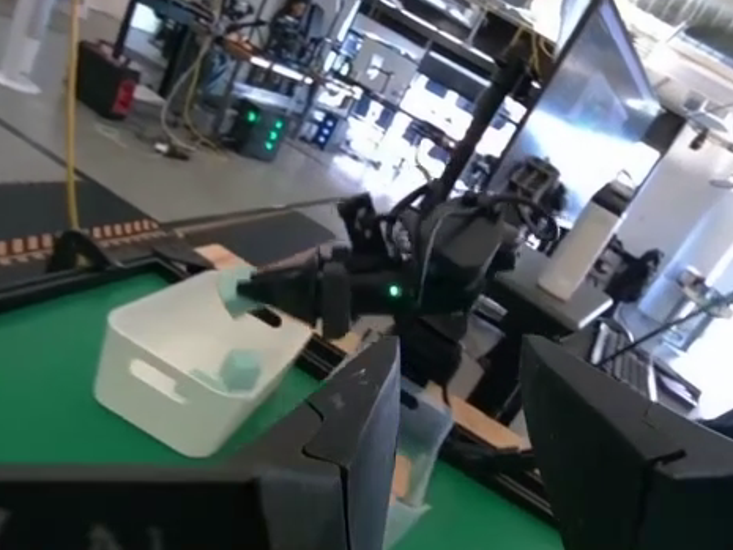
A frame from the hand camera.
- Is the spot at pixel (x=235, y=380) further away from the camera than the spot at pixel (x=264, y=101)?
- No
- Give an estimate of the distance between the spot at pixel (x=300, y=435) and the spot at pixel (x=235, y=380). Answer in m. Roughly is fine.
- Around 0.5 m
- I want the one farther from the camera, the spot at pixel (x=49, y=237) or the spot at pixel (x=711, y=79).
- The spot at pixel (x=711, y=79)
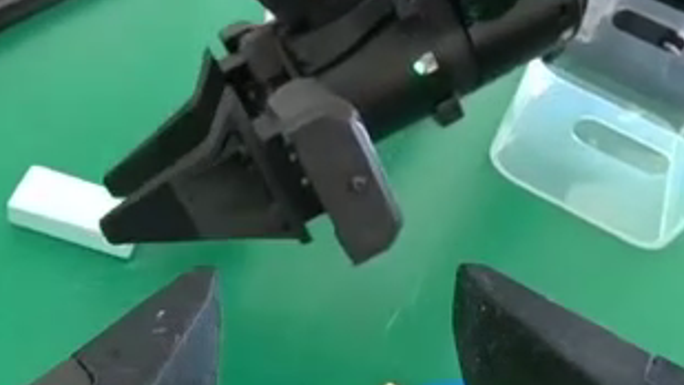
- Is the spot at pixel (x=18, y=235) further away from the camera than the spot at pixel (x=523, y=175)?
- No
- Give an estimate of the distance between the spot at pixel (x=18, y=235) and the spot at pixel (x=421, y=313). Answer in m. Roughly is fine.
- Around 0.2 m
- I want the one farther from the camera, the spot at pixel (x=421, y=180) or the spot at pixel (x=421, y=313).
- The spot at pixel (x=421, y=180)
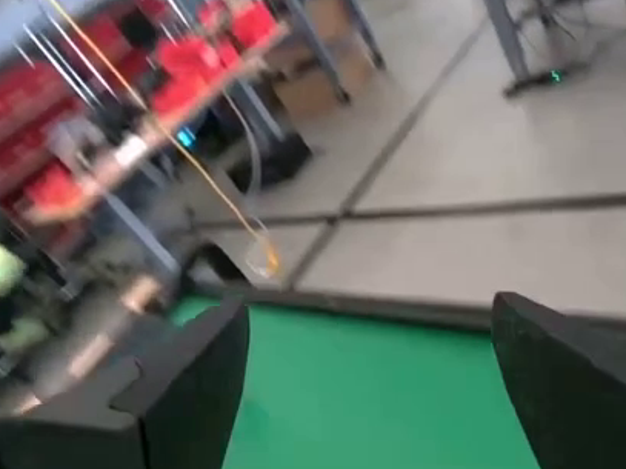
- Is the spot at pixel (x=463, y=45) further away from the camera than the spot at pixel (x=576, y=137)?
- Yes
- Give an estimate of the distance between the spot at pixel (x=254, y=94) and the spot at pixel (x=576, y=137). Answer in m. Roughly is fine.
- Around 1.7 m
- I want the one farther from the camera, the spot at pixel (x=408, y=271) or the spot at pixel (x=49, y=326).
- The spot at pixel (x=49, y=326)
